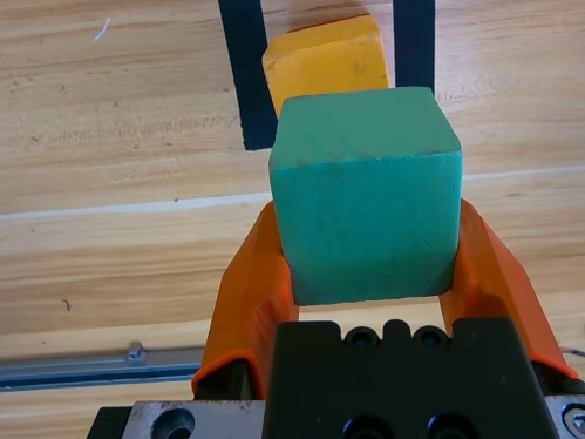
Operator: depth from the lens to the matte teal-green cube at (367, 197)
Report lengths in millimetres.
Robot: 100 millimetres
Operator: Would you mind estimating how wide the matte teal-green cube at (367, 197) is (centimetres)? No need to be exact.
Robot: 4 centimetres
